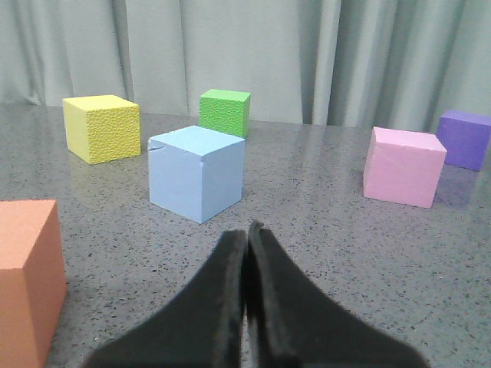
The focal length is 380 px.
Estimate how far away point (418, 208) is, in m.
0.363
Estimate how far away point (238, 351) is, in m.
0.078
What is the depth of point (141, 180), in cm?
37.9
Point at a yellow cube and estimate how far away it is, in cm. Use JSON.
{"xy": [103, 128], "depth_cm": 40.2}
